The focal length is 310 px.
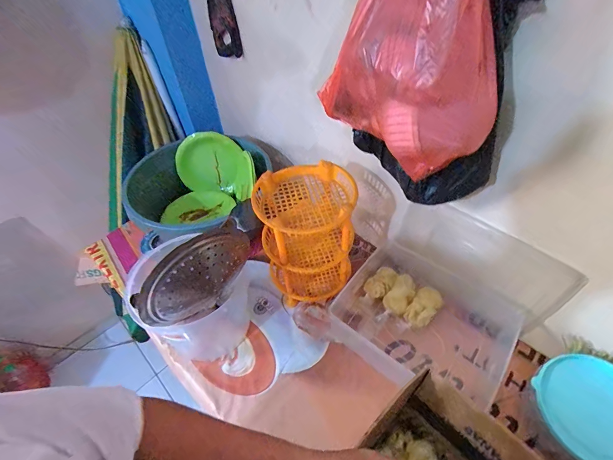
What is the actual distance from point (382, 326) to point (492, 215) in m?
0.371

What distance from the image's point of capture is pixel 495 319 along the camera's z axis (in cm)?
75.8

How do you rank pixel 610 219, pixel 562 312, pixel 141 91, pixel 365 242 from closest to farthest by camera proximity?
pixel 610 219 < pixel 562 312 < pixel 365 242 < pixel 141 91

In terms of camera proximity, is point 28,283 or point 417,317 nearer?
point 417,317

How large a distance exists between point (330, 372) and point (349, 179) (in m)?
0.454

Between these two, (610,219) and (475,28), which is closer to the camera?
(475,28)

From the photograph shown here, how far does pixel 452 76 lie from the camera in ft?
1.191

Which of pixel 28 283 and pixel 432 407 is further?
pixel 28 283

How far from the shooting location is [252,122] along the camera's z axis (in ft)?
4.120

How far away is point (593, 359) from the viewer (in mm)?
587

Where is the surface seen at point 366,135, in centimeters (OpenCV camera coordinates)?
(13.0, -20.1, 66.0)

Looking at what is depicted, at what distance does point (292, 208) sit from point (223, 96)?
0.697 m

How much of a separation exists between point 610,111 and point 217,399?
877 mm

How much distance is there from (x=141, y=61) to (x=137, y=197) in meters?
0.474

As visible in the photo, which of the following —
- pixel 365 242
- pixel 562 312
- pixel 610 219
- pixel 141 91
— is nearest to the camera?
pixel 610 219

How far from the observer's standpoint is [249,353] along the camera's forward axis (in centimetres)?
77.0

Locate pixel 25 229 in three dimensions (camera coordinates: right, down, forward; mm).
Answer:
(-1083, 0, 1192)

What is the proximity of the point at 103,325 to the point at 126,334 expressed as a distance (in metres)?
0.134

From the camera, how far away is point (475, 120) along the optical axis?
402 mm

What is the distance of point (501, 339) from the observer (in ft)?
2.461

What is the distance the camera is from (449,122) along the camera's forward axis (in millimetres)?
406

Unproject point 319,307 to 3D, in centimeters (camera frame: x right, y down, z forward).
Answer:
(3.6, 21.0, 84.0)

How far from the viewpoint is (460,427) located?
533 millimetres
